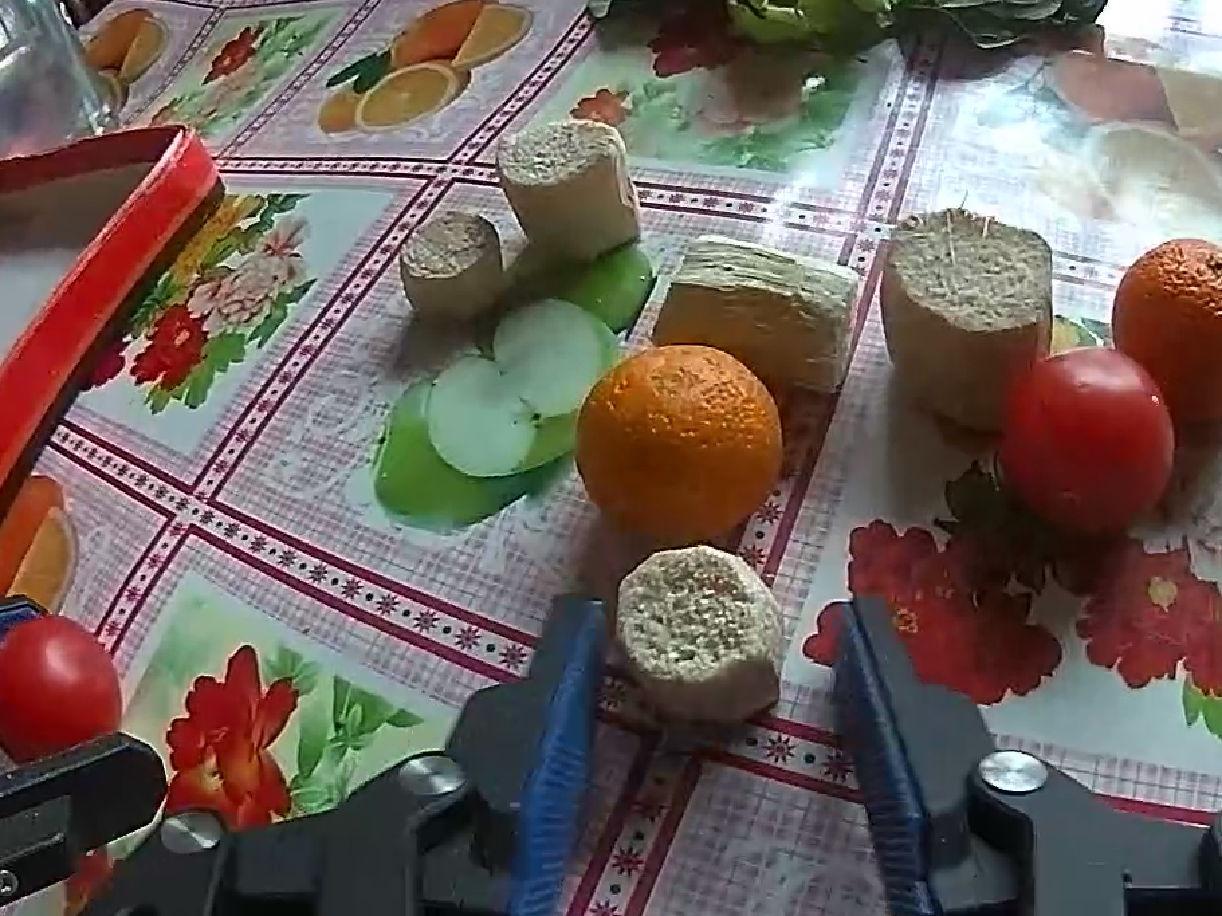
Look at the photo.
Q: On the horizontal interval spanning the centers of the red tomato at (1091, 441) and the tan round chunk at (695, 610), which end, left or right, is the tan round chunk at?
A) right
B) left
A: B
Q: If the robot exchanged the positions of the red tomato at (1091, 441) and the tan round chunk, would the tan round chunk appear on the right or left of the red tomato at (1091, 441)?
A) left
B) right
A: B
Q: After rotating the image 180 degrees, would the orange at (674, 435) be shown lower than the tan round chunk?
A) no
B) yes
A: B
